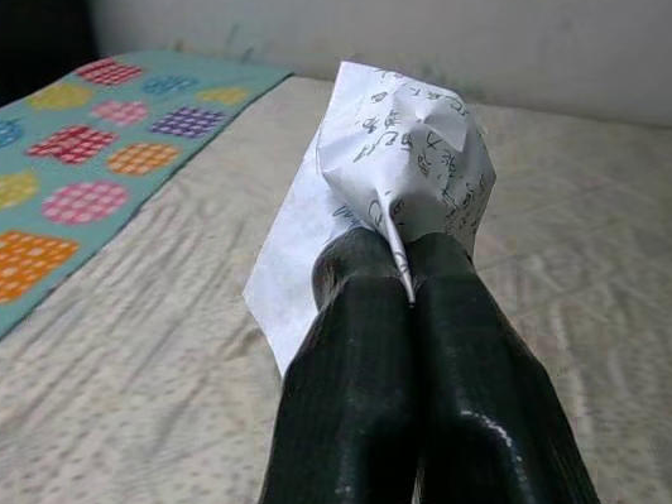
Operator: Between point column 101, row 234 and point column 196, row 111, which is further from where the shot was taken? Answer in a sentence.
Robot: The more distant is point column 196, row 111.
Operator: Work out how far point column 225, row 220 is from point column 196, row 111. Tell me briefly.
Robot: 16.6 in
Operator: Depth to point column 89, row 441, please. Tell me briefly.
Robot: Roughly 20.1 in from the viewpoint.
